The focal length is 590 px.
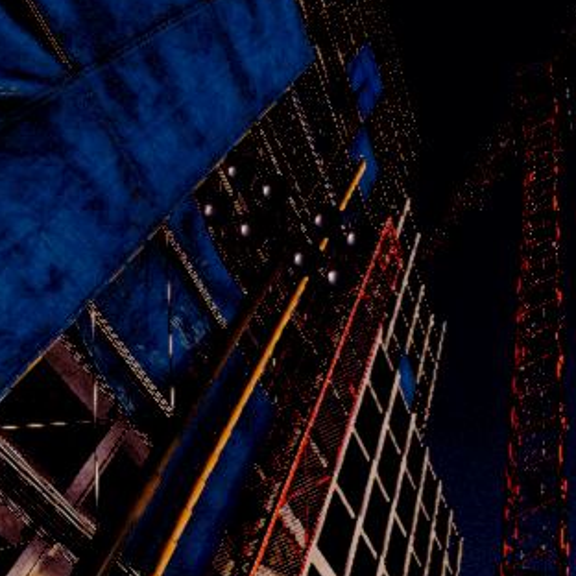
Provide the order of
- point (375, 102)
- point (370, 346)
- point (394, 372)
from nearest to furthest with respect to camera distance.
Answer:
1. point (370, 346)
2. point (394, 372)
3. point (375, 102)

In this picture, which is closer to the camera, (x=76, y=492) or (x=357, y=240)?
(x=357, y=240)

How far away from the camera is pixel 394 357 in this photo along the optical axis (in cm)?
4980

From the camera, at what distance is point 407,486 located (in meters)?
40.1

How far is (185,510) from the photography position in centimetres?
1576

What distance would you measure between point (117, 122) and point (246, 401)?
908cm

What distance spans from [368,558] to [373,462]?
224 inches

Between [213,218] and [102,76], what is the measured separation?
8.66 m

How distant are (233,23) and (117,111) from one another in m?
8.60

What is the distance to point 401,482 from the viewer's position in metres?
40.0

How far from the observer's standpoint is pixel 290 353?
2611cm

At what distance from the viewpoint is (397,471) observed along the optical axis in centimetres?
3721

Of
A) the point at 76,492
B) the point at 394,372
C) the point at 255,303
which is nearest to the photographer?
the point at 255,303

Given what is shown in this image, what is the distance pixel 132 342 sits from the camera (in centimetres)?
1699

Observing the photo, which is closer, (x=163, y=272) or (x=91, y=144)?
(x=91, y=144)

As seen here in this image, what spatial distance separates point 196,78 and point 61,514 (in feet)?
46.6

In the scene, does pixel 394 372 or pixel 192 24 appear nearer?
pixel 192 24

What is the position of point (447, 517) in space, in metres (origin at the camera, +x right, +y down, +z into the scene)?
(13.47, 19.40, 46.02)

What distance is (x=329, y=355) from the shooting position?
80.8ft

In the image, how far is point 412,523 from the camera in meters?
37.9

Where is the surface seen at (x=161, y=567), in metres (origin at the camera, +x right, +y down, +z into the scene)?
(-3.14, 7.06, 14.47)

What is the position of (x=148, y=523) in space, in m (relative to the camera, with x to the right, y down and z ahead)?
(-3.58, 6.22, 15.32)

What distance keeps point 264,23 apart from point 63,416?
1762 cm
